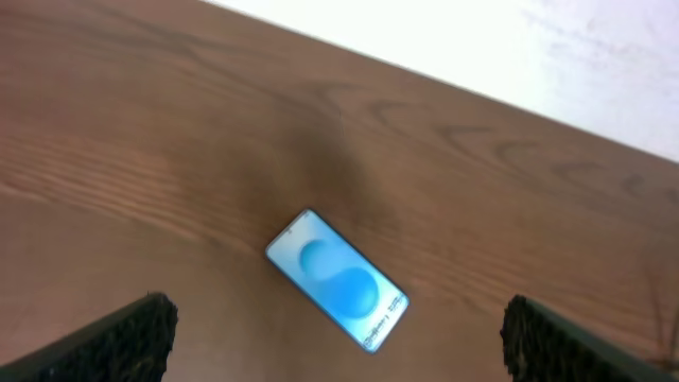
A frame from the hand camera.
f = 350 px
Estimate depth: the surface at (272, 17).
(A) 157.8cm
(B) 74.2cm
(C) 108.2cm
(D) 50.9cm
D
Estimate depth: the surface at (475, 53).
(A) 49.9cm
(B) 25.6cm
A
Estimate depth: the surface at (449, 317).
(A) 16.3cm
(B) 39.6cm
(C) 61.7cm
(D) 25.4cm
B
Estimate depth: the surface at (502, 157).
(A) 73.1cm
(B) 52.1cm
B
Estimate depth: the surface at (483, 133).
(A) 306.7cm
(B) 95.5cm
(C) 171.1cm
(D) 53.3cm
D
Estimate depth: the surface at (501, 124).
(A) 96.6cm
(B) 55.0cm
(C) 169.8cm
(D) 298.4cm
B
